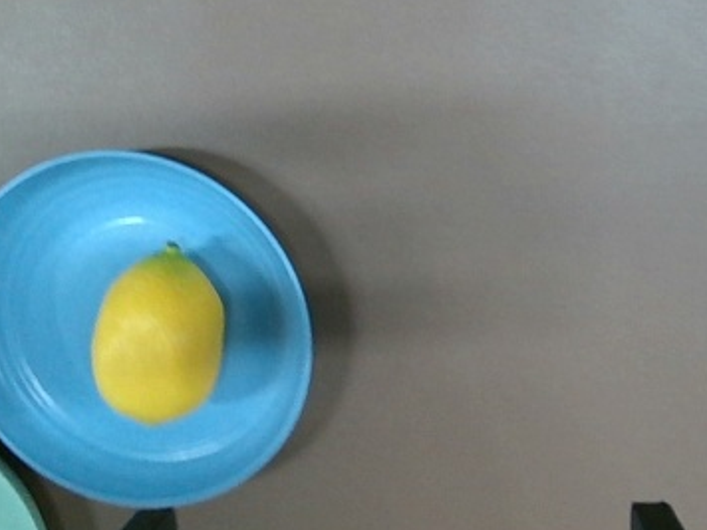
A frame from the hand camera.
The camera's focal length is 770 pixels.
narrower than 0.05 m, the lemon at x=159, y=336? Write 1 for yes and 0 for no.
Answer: 0
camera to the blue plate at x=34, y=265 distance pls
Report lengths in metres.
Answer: 0.413 m.
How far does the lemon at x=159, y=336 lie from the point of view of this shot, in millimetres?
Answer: 363 mm.
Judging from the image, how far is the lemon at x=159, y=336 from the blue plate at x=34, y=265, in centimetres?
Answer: 10.6 cm.
